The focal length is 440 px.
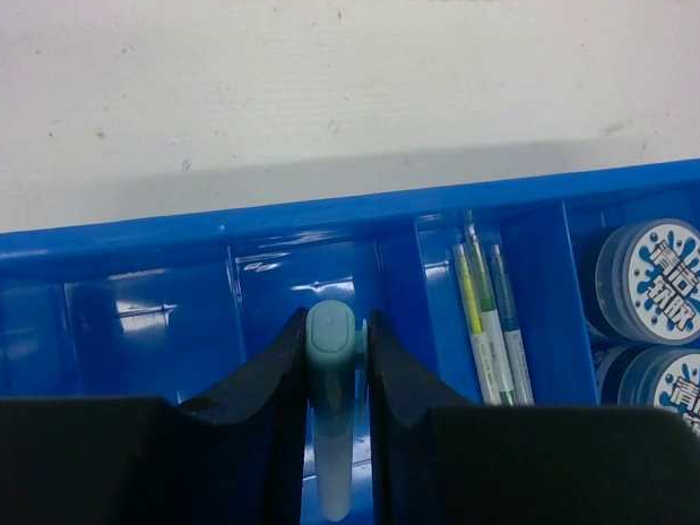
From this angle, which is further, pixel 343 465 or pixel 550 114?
pixel 550 114

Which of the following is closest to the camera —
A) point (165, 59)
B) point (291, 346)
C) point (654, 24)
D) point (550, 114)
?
point (291, 346)

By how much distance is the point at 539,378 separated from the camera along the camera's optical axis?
252 mm

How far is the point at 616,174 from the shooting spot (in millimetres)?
198

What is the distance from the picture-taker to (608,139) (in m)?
0.30

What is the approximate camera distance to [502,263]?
26.3cm

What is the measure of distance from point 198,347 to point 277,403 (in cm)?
15.9

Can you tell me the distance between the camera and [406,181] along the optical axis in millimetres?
266

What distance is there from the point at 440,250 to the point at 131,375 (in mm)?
178

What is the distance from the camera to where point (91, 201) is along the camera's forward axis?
0.23 metres

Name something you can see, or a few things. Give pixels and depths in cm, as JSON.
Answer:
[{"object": "pale blue marker", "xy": [330, 432], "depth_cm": 14.3}]

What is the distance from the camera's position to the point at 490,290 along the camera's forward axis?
0.26 metres

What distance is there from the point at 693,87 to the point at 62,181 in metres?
0.43

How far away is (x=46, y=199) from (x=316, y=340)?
179mm

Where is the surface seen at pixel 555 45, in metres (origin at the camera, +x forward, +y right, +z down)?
(0.298, 0.142, -0.149)

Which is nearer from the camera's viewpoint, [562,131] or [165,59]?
[165,59]

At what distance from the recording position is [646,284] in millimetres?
209

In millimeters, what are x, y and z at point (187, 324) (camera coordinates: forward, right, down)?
(227, -83, 31)
